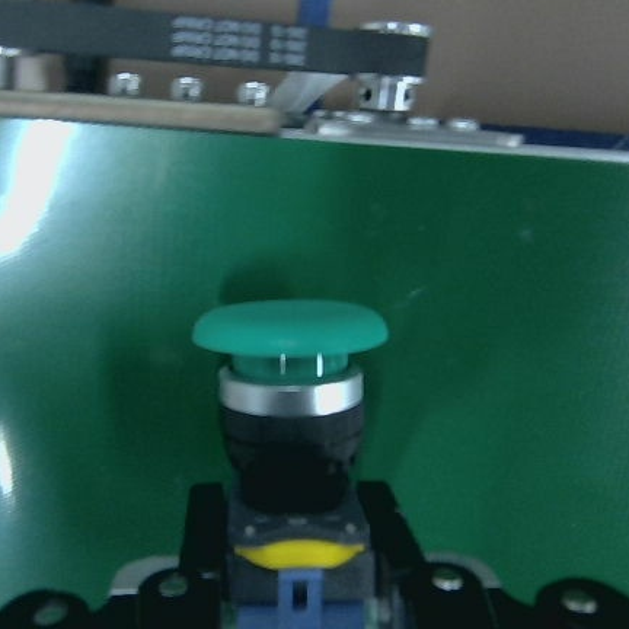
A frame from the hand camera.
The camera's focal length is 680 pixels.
up-down alignment to the green-capped button, tool frame (centimetres; use signs: + is down): -4.9
the green-capped button depth (centimetres): 13.6
